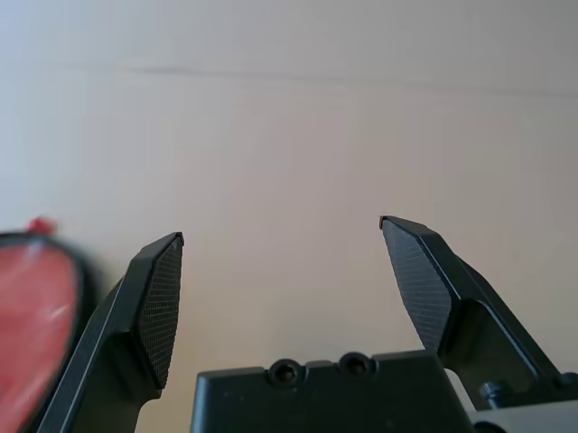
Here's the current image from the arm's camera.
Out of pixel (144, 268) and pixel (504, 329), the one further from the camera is pixel (144, 268).
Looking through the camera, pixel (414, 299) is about 11 cm away.
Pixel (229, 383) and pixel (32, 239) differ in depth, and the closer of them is pixel (229, 383).
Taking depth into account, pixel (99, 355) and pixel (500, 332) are 8 cm apart.
